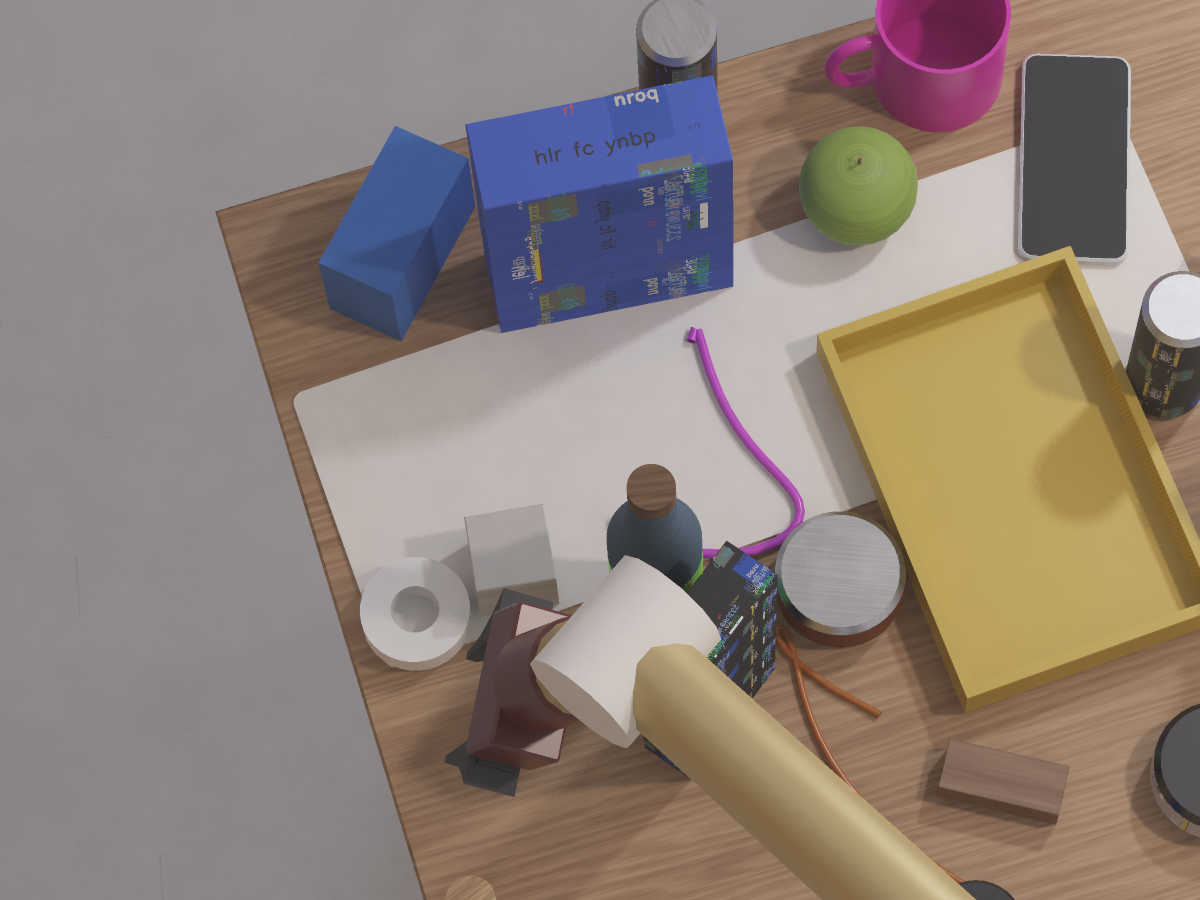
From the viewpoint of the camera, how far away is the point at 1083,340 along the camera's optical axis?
274.6 centimetres

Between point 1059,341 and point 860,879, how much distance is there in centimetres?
67.3

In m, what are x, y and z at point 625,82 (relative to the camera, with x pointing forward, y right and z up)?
(3.778, 0.023, 0.338)

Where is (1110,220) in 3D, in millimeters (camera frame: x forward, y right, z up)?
(2770, 344, 155)

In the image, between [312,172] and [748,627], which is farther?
[312,172]

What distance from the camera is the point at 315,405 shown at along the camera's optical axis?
2751mm

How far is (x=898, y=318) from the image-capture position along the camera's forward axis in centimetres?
272.8

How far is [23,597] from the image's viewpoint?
3.62 metres

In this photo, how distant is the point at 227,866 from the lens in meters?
3.53

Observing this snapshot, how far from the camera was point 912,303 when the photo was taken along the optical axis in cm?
272.7

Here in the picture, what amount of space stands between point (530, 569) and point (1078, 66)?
52.9 centimetres

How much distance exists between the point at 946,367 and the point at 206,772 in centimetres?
105.3

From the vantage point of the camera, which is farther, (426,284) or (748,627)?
(426,284)

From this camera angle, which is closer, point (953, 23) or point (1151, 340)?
point (1151, 340)

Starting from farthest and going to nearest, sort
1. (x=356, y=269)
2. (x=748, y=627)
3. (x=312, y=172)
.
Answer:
(x=312, y=172)
(x=356, y=269)
(x=748, y=627)

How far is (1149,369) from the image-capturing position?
104.67 inches

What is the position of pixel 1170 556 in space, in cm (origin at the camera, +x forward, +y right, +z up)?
(269.1, 37.4, -7.0)

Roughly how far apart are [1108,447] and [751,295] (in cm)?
26.1

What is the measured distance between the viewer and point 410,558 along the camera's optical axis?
269.0 cm

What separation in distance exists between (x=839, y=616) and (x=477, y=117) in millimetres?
1221

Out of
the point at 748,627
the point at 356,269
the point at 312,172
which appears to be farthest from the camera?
the point at 312,172

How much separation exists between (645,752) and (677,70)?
1.466 feet

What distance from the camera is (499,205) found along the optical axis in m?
2.57
